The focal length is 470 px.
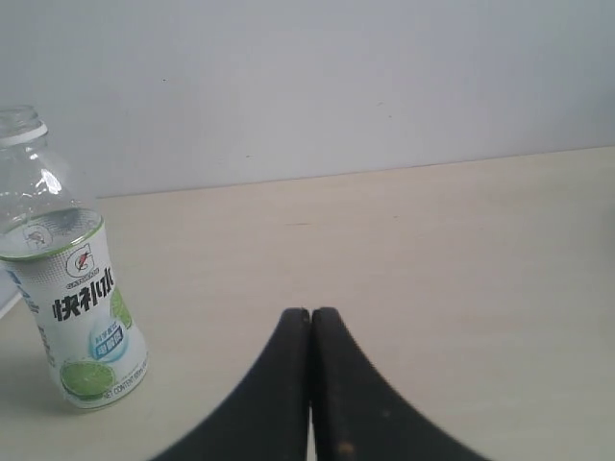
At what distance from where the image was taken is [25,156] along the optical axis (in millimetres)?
293

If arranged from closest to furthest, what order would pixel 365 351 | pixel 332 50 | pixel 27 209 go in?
pixel 27 209 → pixel 365 351 → pixel 332 50

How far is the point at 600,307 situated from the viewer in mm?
418

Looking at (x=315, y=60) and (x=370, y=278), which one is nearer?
(x=370, y=278)

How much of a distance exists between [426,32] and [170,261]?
434 millimetres

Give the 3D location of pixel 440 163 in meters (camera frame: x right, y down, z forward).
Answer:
(0.205, -0.073, 0.726)

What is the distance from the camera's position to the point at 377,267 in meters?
0.501

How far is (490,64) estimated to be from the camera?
25.45 inches

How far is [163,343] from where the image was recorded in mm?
429

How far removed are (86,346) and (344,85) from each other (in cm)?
46.4

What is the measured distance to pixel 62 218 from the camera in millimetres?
312

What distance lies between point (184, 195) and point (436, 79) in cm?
40.1

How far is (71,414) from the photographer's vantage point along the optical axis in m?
0.368

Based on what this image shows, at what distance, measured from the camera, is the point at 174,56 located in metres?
0.632

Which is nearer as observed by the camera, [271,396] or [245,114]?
[271,396]

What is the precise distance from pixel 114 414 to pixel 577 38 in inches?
26.99

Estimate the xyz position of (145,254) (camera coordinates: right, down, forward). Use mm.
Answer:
(-194, 51, 573)
